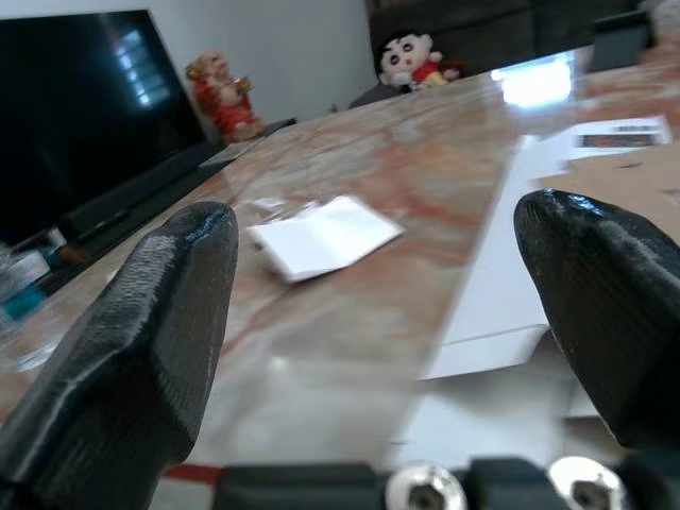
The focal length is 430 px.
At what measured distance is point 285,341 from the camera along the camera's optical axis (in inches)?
10.57

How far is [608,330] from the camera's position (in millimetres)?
68

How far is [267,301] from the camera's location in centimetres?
31.7

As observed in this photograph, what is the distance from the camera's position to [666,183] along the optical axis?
22.1 centimetres

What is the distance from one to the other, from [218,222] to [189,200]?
0.625m

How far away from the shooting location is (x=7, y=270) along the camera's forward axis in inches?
13.07

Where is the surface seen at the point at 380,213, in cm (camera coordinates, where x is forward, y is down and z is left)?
(38.8, -3.5, -3.7)

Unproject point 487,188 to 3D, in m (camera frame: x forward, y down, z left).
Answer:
(0.364, -0.053, -0.126)

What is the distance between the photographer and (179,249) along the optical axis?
6.9 centimetres

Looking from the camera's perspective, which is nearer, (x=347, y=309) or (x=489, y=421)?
(x=489, y=421)

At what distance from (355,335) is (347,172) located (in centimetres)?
31.0

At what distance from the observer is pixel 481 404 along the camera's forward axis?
7.01 inches

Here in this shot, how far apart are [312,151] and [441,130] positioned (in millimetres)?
213

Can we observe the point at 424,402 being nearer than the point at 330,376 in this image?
Yes

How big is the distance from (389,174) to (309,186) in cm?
10.9

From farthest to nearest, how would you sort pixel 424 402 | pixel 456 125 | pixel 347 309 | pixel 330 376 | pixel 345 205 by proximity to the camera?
1. pixel 456 125
2. pixel 345 205
3. pixel 347 309
4. pixel 330 376
5. pixel 424 402

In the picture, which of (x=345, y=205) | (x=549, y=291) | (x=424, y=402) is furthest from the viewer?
(x=345, y=205)

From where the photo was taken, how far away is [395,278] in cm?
29.1

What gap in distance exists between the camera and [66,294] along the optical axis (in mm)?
501

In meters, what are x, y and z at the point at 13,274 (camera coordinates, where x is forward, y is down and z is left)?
(0.334, 0.018, 0.256)

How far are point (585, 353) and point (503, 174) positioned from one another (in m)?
0.333

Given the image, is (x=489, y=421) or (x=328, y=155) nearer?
(x=489, y=421)

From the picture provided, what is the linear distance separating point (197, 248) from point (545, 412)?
6.00 inches
